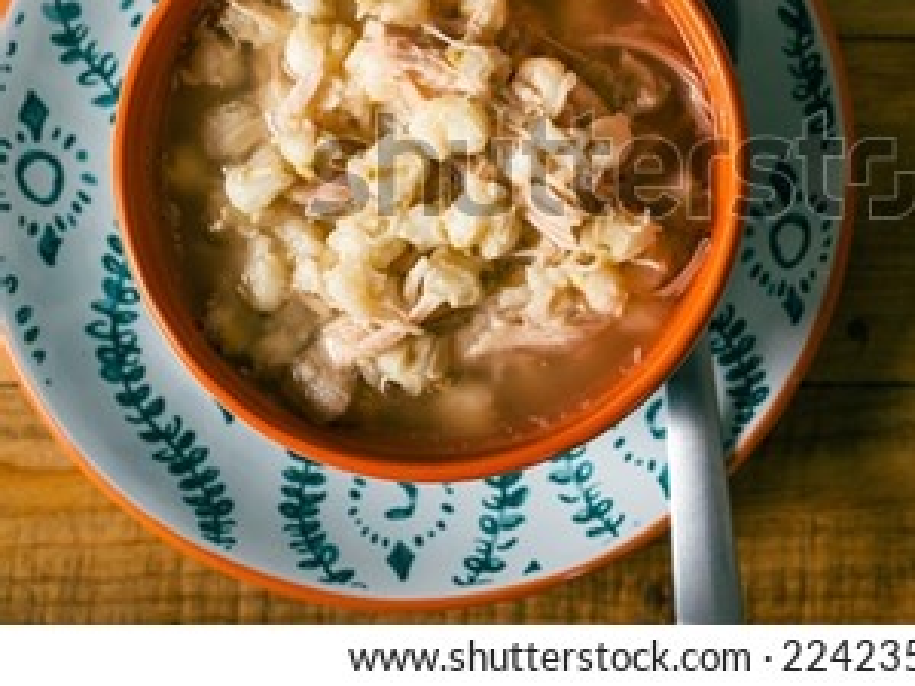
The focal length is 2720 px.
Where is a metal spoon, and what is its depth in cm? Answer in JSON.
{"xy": [696, 373], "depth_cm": 67.0}
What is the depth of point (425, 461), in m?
0.644
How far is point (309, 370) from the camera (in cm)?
66.0
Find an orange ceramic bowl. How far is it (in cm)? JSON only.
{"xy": [169, 217], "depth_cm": 66.1}
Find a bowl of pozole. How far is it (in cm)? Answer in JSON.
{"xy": [431, 163], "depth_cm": 65.2}
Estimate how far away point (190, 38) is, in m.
0.657
